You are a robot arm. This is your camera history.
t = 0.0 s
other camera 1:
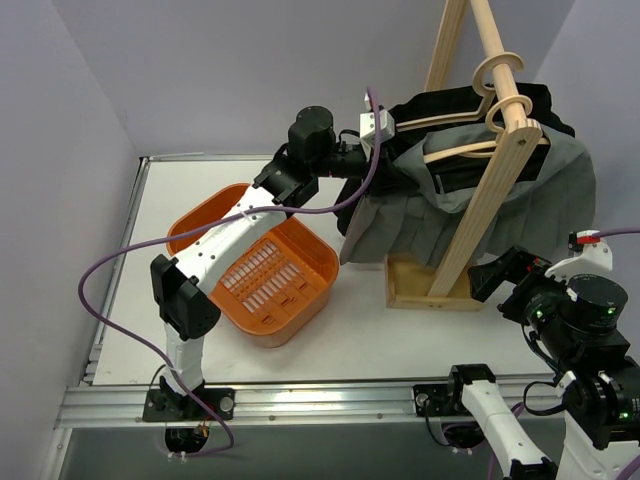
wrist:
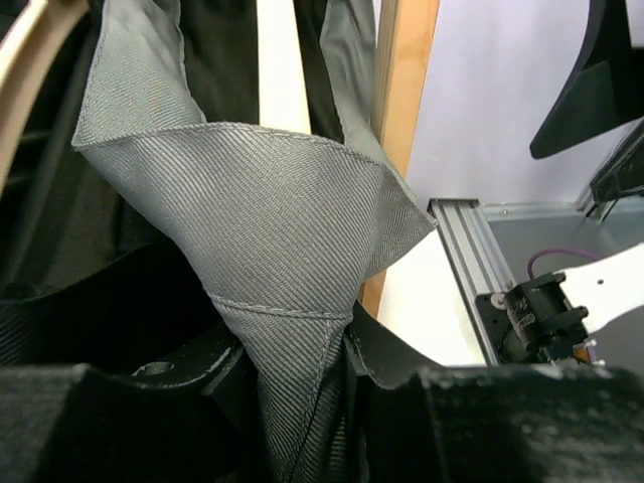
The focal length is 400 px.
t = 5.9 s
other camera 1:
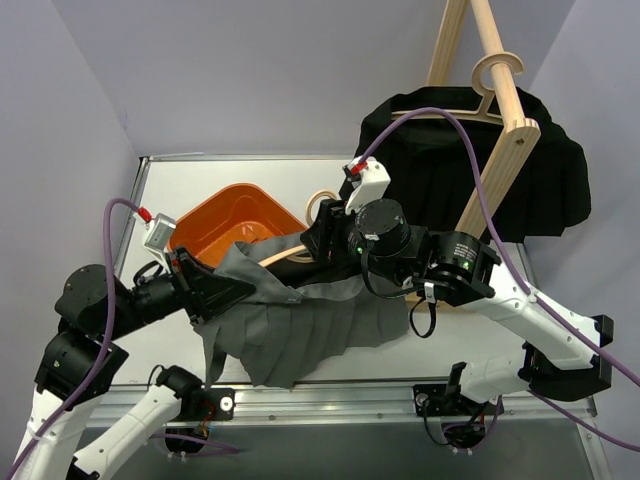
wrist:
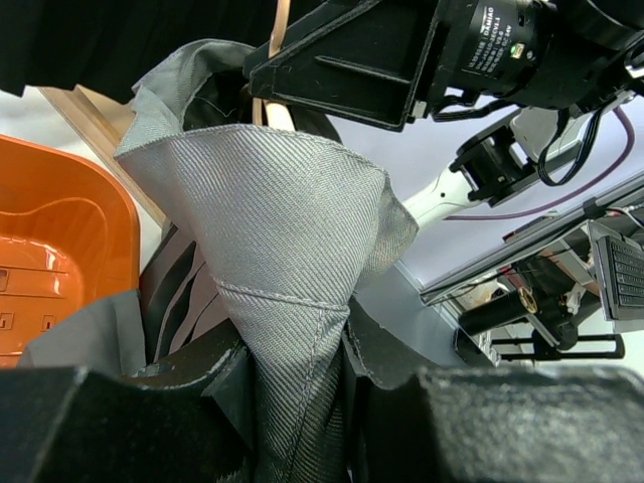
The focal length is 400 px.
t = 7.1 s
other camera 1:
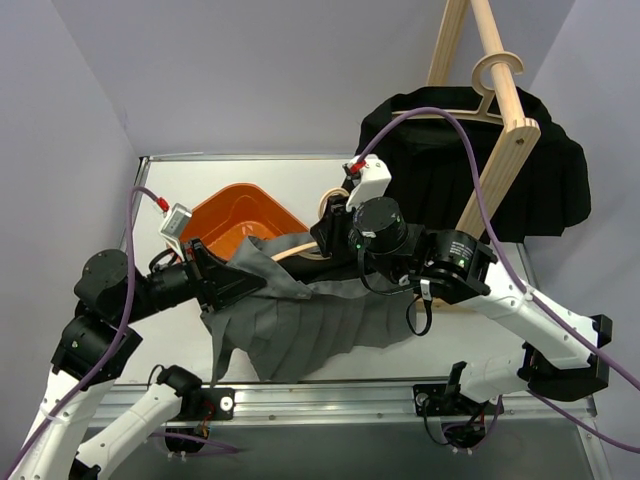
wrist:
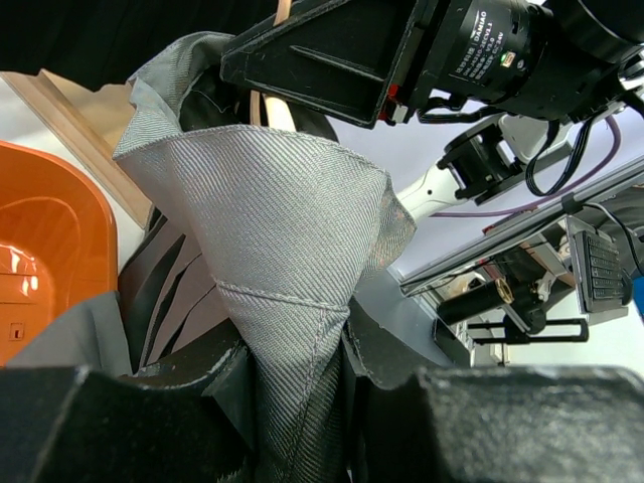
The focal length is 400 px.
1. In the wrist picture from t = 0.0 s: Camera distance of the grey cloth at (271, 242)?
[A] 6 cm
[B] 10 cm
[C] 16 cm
B
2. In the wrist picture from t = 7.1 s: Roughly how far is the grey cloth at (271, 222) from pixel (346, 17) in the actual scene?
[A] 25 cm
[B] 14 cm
B
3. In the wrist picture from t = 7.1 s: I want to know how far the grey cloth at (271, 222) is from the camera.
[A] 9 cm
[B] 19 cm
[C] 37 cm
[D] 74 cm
A
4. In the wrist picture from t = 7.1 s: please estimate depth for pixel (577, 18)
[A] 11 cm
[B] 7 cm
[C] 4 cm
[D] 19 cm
D
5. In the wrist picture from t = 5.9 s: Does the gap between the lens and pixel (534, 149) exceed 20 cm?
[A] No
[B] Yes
B
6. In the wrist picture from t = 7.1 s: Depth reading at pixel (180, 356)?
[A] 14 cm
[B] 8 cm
B
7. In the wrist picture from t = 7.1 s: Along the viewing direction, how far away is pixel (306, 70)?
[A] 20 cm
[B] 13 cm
A
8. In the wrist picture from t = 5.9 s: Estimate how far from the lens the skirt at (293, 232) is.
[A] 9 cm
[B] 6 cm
A
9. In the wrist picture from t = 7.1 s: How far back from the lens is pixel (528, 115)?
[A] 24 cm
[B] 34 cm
A
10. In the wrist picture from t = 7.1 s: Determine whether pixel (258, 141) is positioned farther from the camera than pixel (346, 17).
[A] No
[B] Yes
A
